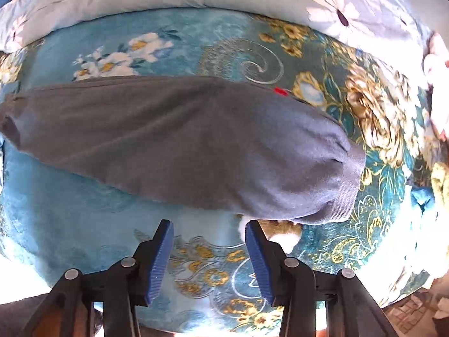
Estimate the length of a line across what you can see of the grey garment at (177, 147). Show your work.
True span ≈ 19.2 cm
Edges: (168, 202), (189, 76)
Span in the image = √((189 − 168)² + (202 − 76)²) = 128 px
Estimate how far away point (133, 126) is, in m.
0.29
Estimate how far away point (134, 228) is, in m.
0.29
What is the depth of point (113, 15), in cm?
34.3
